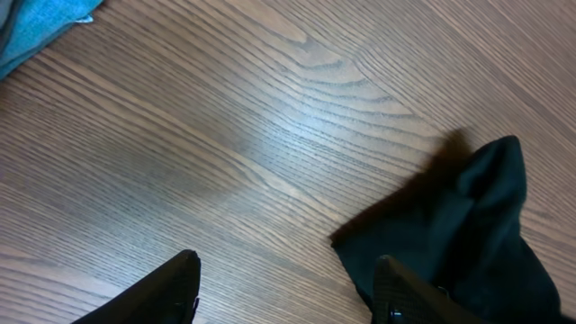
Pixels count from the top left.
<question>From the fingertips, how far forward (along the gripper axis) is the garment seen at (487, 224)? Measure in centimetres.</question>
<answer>14.4 cm</answer>
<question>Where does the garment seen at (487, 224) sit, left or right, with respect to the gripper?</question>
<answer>right</answer>
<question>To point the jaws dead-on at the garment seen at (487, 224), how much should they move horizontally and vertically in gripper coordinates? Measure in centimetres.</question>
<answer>right by 18.2 cm, then down by 9.6 cm</answer>
